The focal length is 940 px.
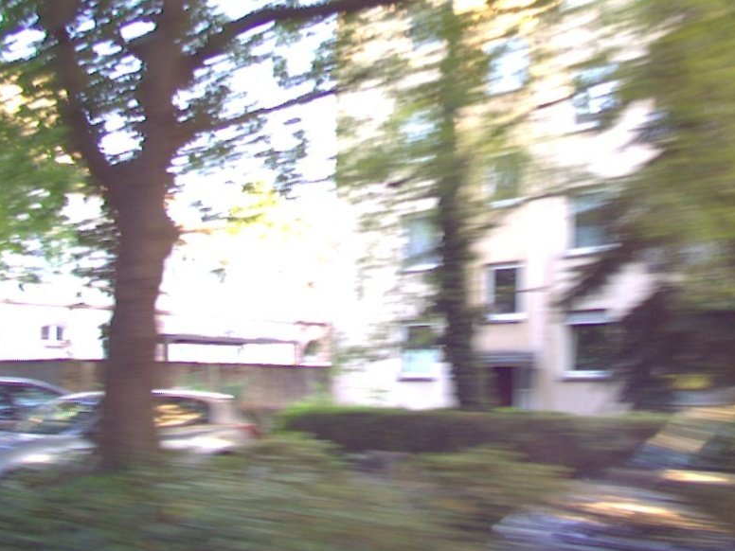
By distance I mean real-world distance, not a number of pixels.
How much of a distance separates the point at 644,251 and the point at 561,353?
27.4 ft

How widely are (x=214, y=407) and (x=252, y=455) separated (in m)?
1.54

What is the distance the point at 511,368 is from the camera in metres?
22.9

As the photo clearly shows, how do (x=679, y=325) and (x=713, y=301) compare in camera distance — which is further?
(x=679, y=325)

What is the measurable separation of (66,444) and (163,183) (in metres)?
3.75

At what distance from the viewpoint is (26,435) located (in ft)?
34.6

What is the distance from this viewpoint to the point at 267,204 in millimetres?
14660

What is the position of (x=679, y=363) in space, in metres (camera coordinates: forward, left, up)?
(12.84, -4.32, -1.18)

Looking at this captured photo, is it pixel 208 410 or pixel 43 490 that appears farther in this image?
pixel 208 410

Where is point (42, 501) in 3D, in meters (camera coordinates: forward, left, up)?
(7.77, 2.68, -1.81)

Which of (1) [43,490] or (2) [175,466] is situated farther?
(1) [43,490]

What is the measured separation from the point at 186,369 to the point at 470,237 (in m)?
32.4

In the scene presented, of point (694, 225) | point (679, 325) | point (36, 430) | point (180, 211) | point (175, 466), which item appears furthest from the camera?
point (679, 325)

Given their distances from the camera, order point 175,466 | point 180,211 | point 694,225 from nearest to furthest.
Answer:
point 175,466
point 180,211
point 694,225

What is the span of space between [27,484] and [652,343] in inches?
337

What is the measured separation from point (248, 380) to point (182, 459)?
43.9ft

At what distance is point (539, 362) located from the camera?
21980 mm

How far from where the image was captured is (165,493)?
7378mm

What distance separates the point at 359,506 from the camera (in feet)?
28.4

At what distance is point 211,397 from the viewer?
12276mm

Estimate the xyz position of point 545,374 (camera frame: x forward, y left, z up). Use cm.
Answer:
(2175, -414, -224)

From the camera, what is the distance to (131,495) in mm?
7849

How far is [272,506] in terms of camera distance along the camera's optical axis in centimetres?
895
